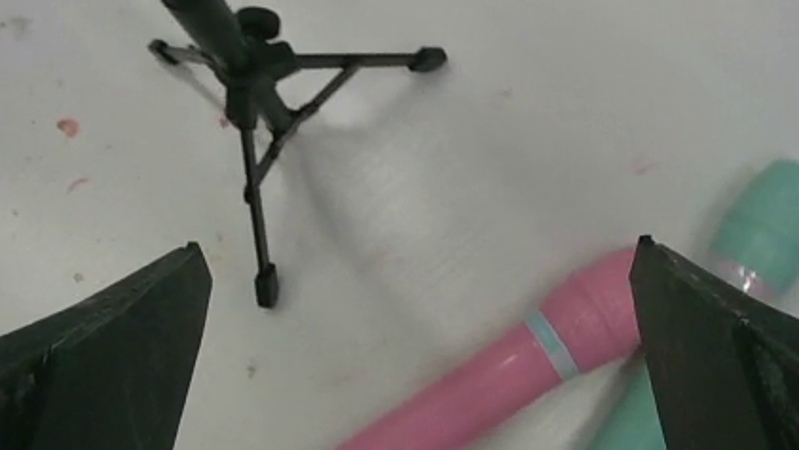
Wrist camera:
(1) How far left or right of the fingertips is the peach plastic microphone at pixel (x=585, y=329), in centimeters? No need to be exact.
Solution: 7 cm right
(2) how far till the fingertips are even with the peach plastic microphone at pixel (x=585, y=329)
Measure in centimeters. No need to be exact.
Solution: 8 cm
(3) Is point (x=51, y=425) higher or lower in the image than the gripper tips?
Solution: Lower
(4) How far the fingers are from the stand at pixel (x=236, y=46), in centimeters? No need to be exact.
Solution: 18 cm
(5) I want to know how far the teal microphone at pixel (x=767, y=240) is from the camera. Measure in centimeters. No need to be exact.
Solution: 35 cm
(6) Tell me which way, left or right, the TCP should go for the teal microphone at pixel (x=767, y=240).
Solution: Right
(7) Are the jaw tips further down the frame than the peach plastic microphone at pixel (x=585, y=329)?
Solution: No
